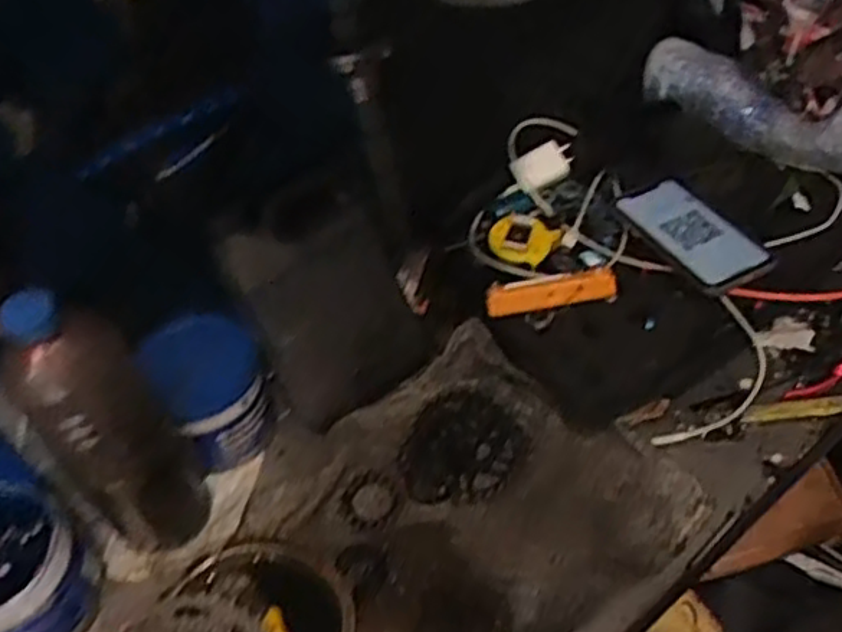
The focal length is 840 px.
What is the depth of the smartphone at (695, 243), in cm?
75.9
